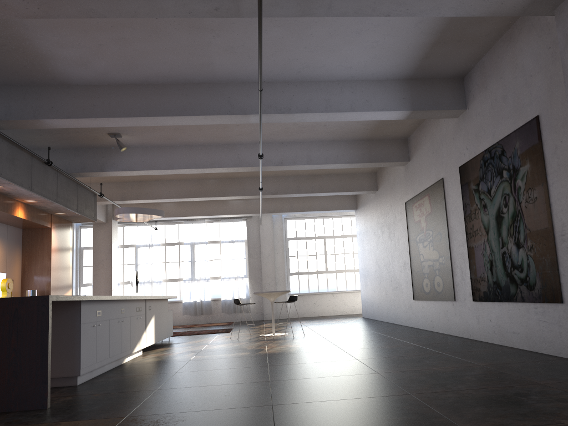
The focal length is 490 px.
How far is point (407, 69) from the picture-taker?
23.3 feet

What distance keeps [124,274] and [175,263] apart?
1823mm

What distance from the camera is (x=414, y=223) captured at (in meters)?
10.2

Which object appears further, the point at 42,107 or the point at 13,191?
the point at 13,191

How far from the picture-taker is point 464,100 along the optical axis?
7.47 metres

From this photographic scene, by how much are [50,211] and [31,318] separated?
594 cm

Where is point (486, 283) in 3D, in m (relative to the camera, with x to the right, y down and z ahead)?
(2.61, 0.85, 7.04)

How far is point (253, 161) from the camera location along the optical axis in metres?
10.0

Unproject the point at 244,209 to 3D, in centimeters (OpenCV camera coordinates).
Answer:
(-191, -46, 1567)

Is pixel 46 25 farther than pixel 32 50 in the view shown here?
No

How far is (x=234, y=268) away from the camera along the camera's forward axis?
1802 centimetres

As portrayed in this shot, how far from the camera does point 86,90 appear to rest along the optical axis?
6.99 metres

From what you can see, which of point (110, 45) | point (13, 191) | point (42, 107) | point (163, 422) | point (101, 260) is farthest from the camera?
point (101, 260)

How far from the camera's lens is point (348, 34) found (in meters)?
6.05

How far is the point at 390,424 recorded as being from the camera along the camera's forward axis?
309 centimetres

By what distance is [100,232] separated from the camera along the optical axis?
1507 cm

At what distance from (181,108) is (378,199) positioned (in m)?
7.19

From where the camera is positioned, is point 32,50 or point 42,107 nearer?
point 32,50

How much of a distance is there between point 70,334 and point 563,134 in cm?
568

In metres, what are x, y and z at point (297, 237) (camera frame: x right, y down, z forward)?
(-0.28, 0.53, 18.72)

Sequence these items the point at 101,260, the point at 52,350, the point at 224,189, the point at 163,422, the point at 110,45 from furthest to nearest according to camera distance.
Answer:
the point at 101,260 → the point at 224,189 → the point at 110,45 → the point at 52,350 → the point at 163,422

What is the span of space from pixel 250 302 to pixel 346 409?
1465 centimetres

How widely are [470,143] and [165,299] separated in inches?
262
